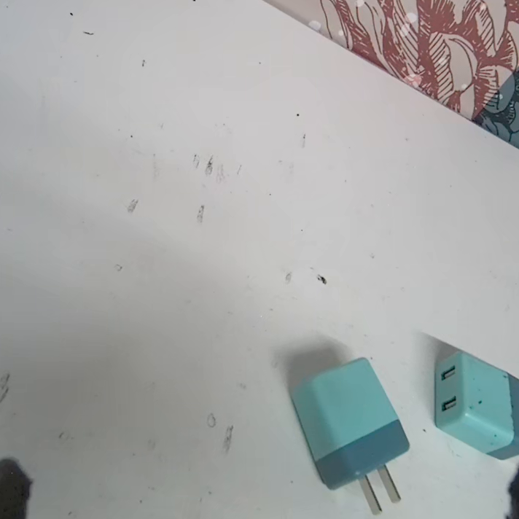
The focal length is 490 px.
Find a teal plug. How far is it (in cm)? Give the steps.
Pixel: (350, 422)
Opposite edges: (313, 458), (399, 422)
Apparent span = √((399 - 313)² + (458 - 422)²) = 93 px
Actual span ≈ 4.5 cm
Depth = focal length · actual span / apparent span = 490 · 4.5 / 93 = 23.7 cm
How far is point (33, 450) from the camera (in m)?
0.193
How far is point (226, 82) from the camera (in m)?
0.372
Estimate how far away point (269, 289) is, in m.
0.284
